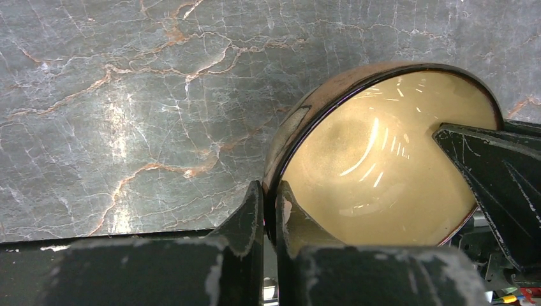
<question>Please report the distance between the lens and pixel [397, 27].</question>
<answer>Pixel [397, 27] appears at a camera distance of 22.2 cm.</answer>
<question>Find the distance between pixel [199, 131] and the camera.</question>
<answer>Pixel [199, 131] lies at roughly 19.3 cm from the camera.</answer>
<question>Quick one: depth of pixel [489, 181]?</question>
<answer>Along the camera's viewing axis, pixel [489, 181] is 14.5 cm out.</answer>
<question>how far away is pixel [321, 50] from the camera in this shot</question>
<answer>Pixel [321, 50] lies at roughly 20.8 cm from the camera.</answer>
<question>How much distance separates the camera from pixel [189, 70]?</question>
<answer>By my estimate, pixel [189, 70] is 18.5 cm from the camera.</answer>
